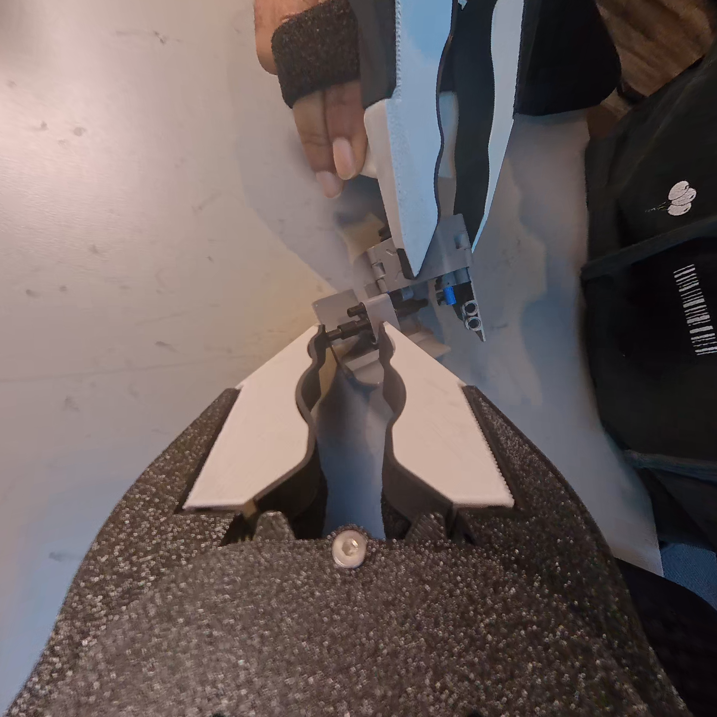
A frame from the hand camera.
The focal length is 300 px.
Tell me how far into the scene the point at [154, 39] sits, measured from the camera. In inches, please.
Around 5.9 inches.
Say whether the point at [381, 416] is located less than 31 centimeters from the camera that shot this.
Yes.
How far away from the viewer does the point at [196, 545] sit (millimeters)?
About 56 millimeters.
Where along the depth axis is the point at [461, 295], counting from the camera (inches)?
Somewhere near 6.1 inches.
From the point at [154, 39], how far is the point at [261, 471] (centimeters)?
It comes to 21.5 centimeters.
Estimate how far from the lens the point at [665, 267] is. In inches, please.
Looks like 7.6 inches.
